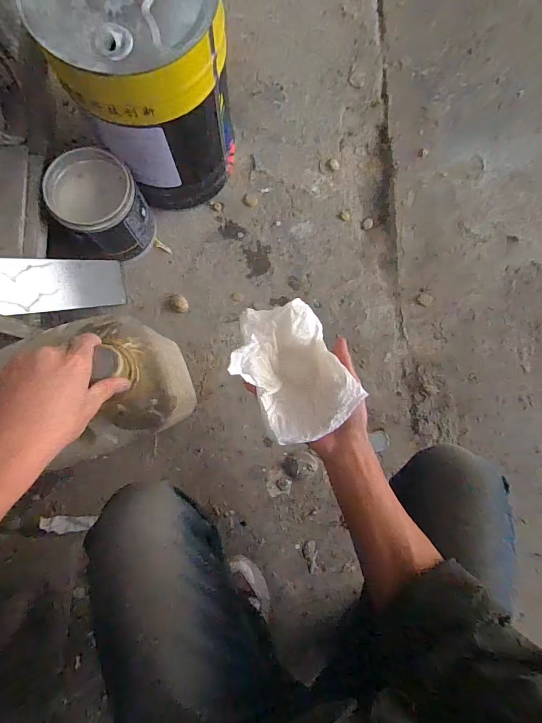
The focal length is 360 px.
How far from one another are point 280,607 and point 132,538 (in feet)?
1.40

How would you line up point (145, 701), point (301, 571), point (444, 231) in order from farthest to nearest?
point (444, 231) > point (301, 571) > point (145, 701)

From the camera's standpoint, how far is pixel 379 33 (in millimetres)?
873

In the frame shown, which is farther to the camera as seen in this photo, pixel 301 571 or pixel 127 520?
pixel 301 571

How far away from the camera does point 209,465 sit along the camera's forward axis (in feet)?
2.43

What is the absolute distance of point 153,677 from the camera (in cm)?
37.7

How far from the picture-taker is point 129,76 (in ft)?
1.59

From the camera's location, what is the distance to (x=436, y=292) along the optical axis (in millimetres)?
795

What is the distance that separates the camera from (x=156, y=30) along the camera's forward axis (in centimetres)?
48.2

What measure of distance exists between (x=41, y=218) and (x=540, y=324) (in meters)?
1.01

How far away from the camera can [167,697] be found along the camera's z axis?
369 millimetres

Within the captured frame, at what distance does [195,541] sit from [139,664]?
12.7 centimetres

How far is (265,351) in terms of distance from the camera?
1.414ft

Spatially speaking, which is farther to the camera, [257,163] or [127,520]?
[257,163]

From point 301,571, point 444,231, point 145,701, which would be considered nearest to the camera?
point 145,701

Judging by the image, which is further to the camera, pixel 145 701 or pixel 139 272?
pixel 139 272

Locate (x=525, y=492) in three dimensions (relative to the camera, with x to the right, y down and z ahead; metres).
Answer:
(0.536, 0.275, 0.766)

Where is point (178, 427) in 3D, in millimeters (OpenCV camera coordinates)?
(-187, 135, 739)

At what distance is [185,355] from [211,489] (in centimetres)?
27.7

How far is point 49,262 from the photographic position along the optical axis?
2.116 ft

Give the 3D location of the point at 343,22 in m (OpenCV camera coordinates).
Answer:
(0.172, -0.806, 0.867)

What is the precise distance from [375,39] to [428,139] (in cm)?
28.4

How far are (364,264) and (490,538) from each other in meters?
0.56
